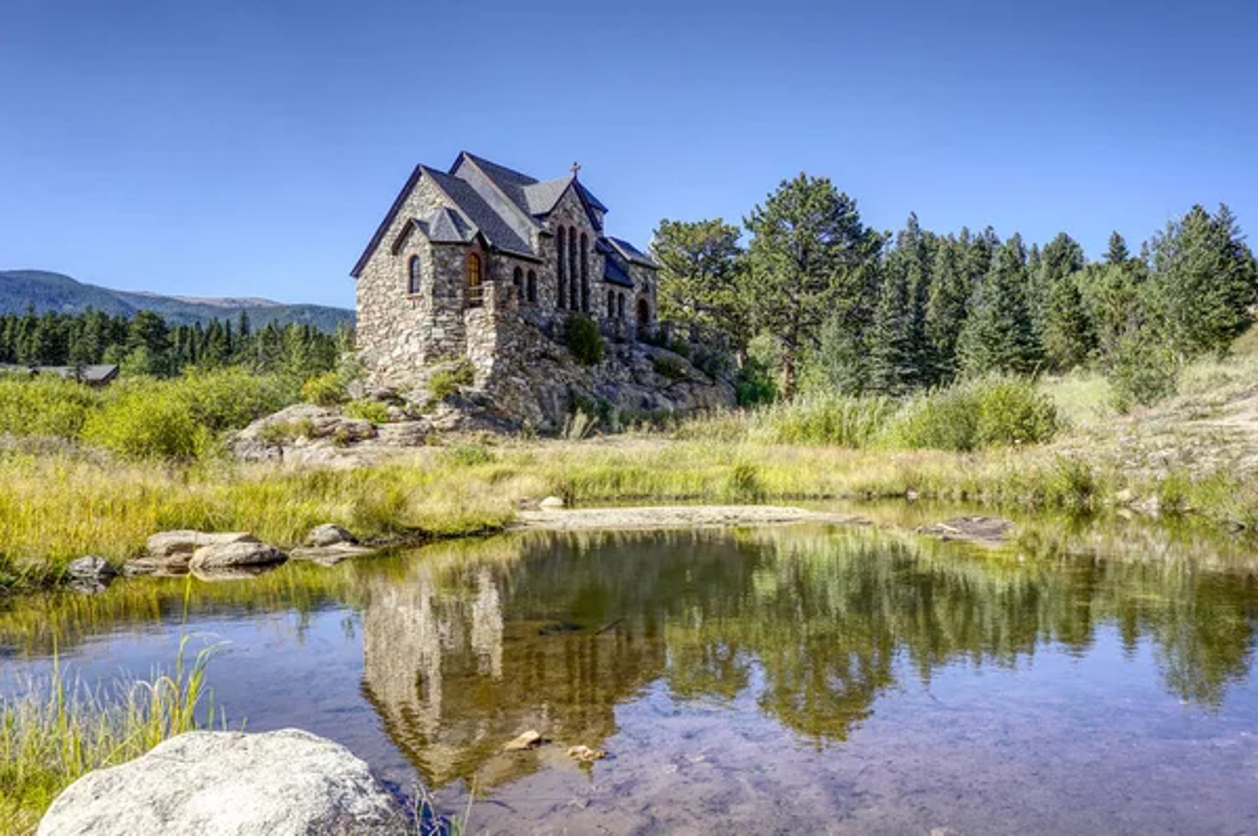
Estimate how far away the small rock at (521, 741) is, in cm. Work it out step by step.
Edges: (505, 750), (540, 733)
Actual size: about 24.6 cm
Apparent size = sqrt((540 - 505)^2 + (750 - 733)^2) = 39 px
Focal length: about 880 px
Depth = focal length * actual size / apparent size = 880 * 24.6 / 39 = 555.1 cm
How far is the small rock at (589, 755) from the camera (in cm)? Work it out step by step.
Edges: (567, 749), (604, 759)
Actual size: about 22.9 cm
Apparent size = sqrt((604 - 567)^2 + (759 - 749)^2) = 38 px
Depth = focal length * actual size / apparent size = 880 * 22.9 / 38 = 530.3 cm
